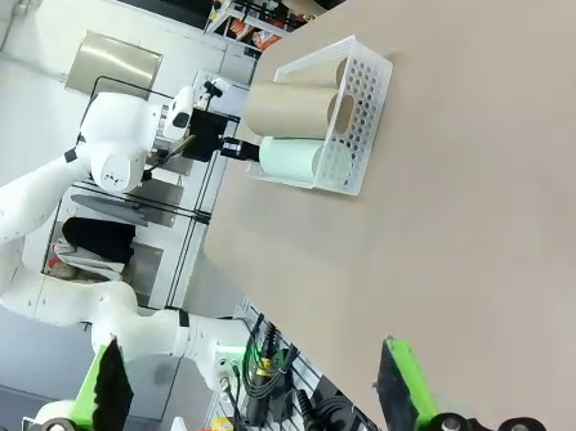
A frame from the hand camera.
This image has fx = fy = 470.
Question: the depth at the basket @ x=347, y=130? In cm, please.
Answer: 59.4 cm

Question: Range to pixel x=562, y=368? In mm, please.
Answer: 293 mm

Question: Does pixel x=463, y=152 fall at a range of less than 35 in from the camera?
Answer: yes

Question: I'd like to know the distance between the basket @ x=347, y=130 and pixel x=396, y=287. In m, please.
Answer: 0.213 m

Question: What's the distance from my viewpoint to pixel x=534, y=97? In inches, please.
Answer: 15.1 in

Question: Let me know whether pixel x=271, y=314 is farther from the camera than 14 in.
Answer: yes

